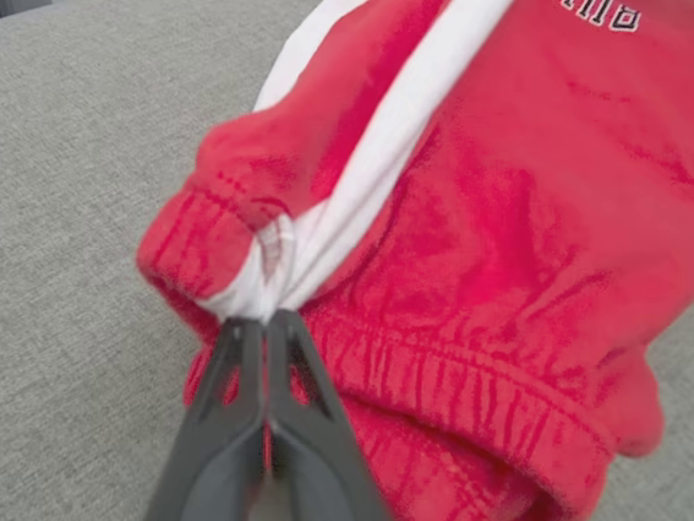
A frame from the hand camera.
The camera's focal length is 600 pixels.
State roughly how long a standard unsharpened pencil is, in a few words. About 19 centimetres
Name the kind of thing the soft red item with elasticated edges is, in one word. Clothing
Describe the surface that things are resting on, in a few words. A grey, woven fabric surface
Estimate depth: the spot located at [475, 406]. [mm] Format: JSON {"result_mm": 122}
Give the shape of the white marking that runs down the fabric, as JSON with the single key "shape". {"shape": "long stripe"}
